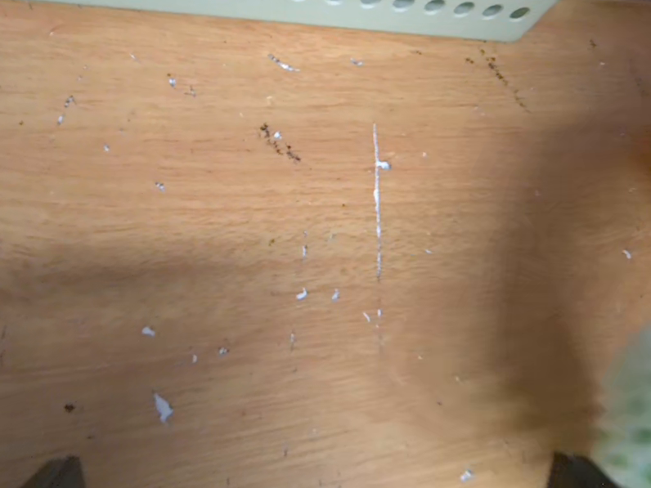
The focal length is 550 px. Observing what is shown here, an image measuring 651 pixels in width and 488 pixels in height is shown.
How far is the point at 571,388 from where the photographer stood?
21.5 centimetres

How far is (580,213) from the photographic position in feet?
0.804

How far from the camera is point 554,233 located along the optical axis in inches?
9.32

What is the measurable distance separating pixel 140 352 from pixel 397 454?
8.6 centimetres

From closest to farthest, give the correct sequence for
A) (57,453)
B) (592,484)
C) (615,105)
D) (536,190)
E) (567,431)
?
(592,484) < (57,453) < (567,431) < (536,190) < (615,105)

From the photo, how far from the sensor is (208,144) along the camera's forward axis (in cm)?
19.4

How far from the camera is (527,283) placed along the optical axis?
0.224 meters

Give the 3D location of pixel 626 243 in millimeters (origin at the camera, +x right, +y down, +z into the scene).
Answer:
(132, -2, 249)

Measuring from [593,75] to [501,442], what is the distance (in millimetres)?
181

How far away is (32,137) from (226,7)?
83 millimetres

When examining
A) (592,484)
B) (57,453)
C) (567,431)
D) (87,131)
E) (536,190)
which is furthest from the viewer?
(536,190)

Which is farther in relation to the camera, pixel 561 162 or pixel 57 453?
pixel 561 162

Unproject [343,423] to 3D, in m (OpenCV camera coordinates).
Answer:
(0.006, 0.052, 0.182)

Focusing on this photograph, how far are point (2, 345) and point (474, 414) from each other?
5.92 inches

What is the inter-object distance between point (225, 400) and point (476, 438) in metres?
0.086

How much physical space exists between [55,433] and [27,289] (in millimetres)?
39

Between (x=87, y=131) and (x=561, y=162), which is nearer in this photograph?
(x=87, y=131)

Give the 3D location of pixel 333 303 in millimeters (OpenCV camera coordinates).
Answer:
(3, 18, 193)

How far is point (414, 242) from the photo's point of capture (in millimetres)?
212

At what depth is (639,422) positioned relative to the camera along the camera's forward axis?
0.145m

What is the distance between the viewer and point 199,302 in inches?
6.99

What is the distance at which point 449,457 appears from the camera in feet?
0.627

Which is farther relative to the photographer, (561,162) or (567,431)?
(561,162)
